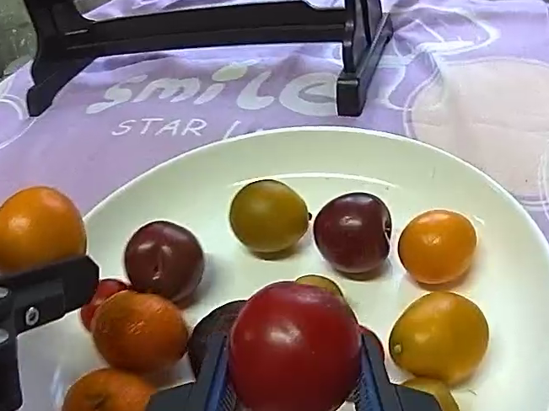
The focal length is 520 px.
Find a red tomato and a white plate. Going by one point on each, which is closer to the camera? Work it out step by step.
Red tomato: pixel (293, 337), depth ≈ 10.7 cm
White plate: pixel (514, 394), depth ≈ 18.5 cm
Comparison: 10.7 < 18.5
Answer: red tomato
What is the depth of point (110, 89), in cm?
48.6
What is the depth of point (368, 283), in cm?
25.5
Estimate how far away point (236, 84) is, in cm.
43.6
